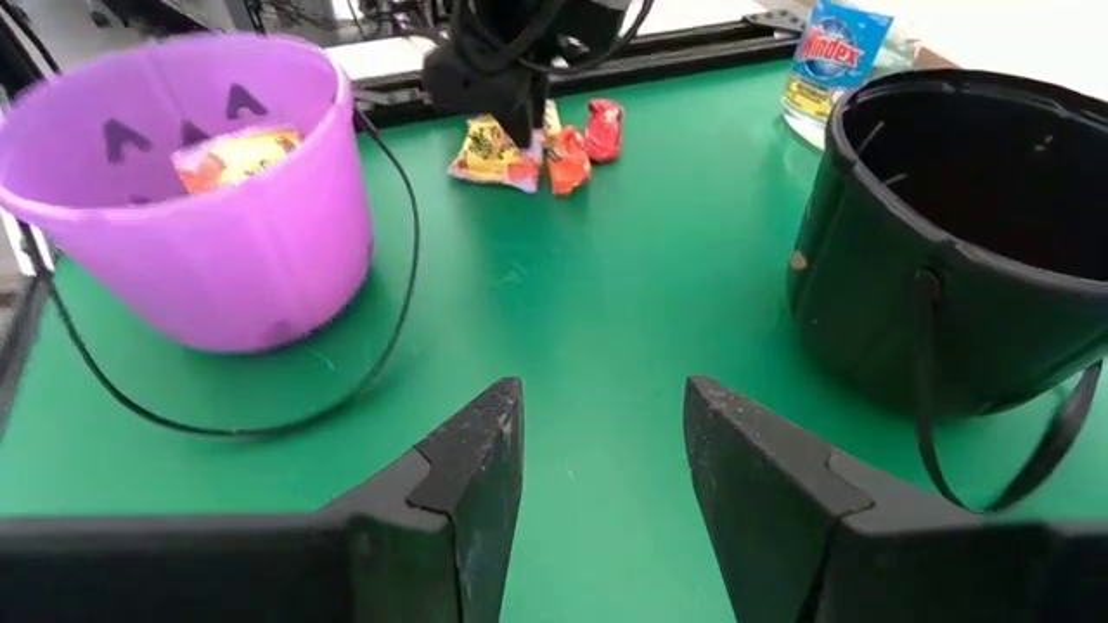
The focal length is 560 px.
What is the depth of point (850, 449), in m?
0.313
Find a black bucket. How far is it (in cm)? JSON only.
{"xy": [947, 274], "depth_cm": 23.3}
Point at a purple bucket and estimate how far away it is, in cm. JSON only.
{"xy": [236, 262], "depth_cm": 27.5}
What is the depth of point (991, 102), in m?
0.324
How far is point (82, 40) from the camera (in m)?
2.566
